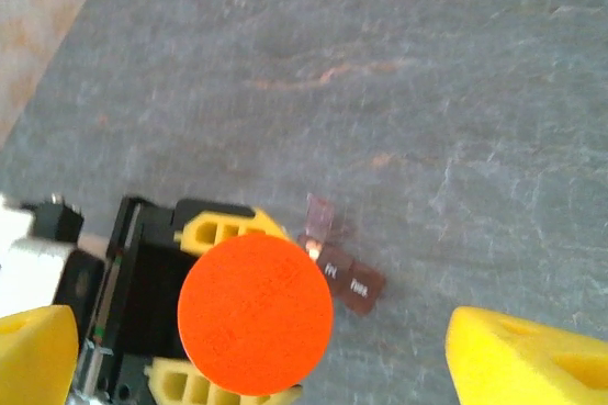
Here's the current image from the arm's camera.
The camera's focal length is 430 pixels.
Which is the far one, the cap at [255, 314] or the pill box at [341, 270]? the pill box
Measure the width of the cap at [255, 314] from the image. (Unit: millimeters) approx. 49 millimeters
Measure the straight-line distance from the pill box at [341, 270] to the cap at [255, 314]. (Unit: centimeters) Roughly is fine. approx. 25 centimeters
